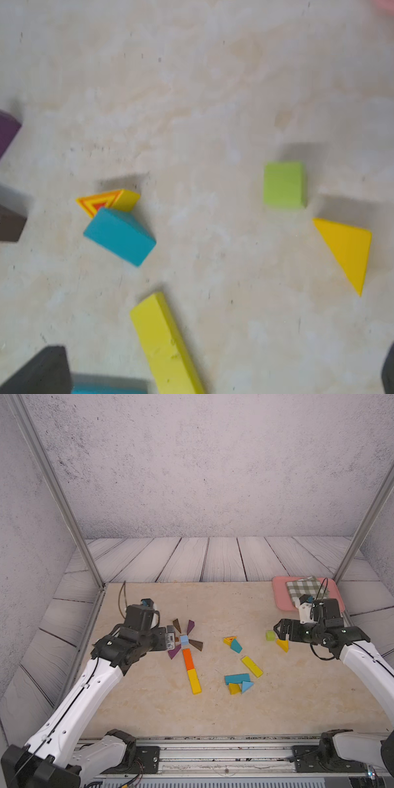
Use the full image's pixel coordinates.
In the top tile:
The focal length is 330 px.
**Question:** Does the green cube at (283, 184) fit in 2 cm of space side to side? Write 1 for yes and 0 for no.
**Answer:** 0

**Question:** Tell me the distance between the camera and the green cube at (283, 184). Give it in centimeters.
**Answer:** 24.8 cm

